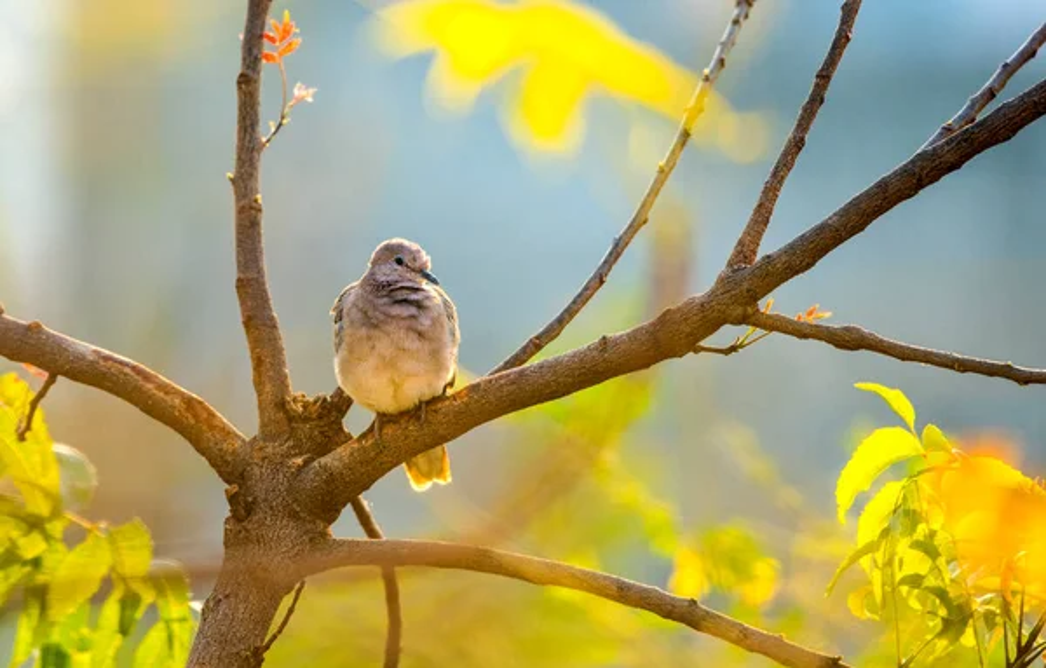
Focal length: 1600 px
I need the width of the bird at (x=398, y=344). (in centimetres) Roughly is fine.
8
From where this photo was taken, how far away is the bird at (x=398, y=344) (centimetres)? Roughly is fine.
99
